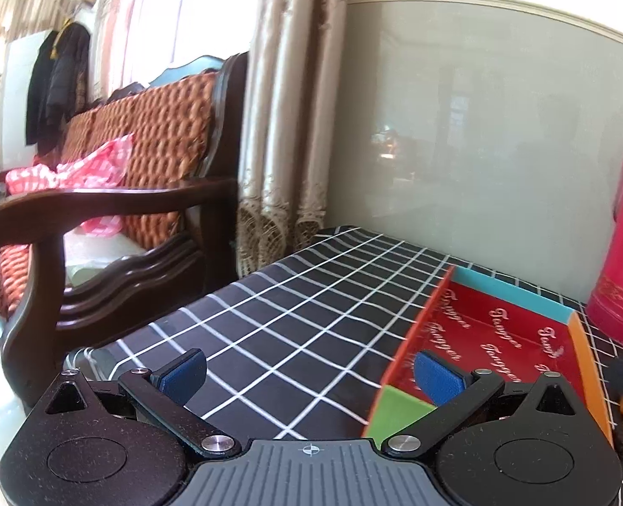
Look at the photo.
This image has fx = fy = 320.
Question: Depth to the shallow red tray near (494, 334), please.
Answer: The depth is 0.305 m.

Question: At what distance from the camera does the point at (230, 131) appear?
Answer: It's about 0.660 m away.

Question: How far away from the viewer does the point at (427, 347) sit?
Answer: Estimated at 0.277 m.

Question: What's the depth of the point at (276, 99) in this frame?
Answer: 0.531 m or so.

Question: Which is further off, the point at (209, 73) or the point at (214, 23)?
Answer: The more distant is the point at (214, 23).

Question: Tell which is farther away: the point at (436, 463) or the point at (174, 226).
Answer: The point at (174, 226) sits farther back.

Question: Not the pixel distance, the real one: how far is the shallow red tray near (494, 334) from the point at (436, 463)?
Answer: About 0.315 m apart.

